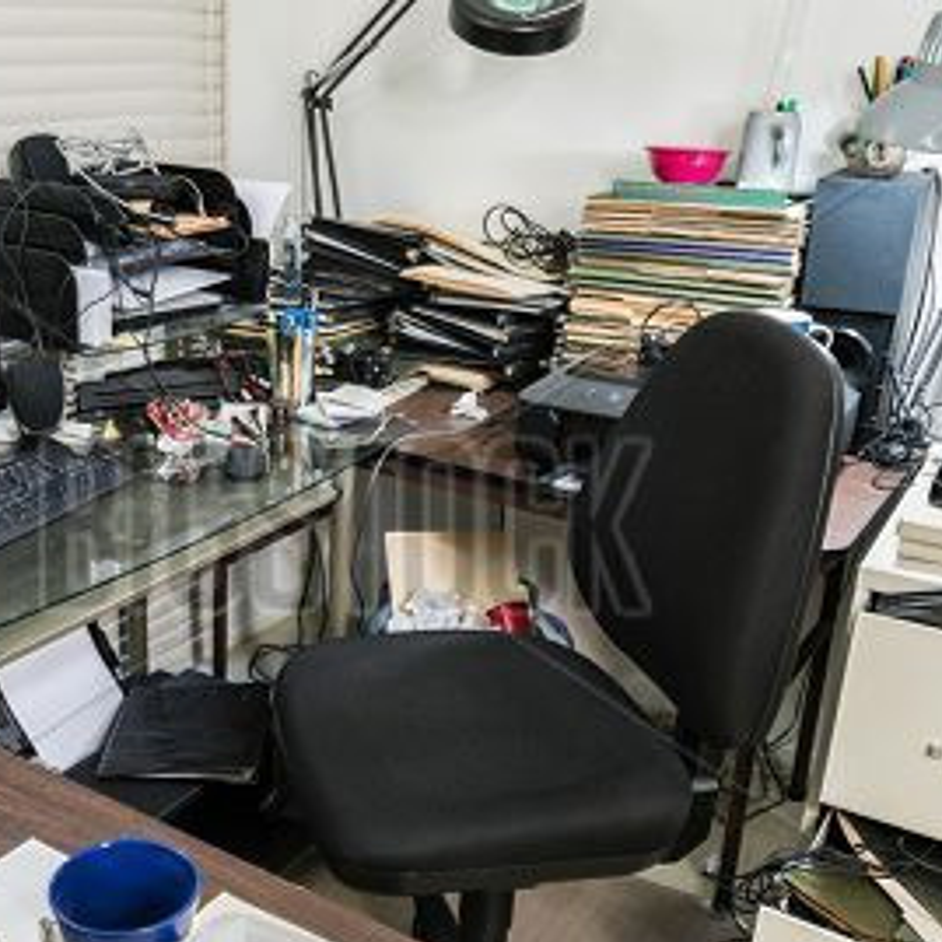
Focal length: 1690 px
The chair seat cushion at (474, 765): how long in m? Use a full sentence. The overall length of the chair seat cushion at (474, 765) works out to 0.45 meters.
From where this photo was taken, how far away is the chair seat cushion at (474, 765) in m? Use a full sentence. The photo places the chair seat cushion at (474, 765) at a depth of 1.86 meters.
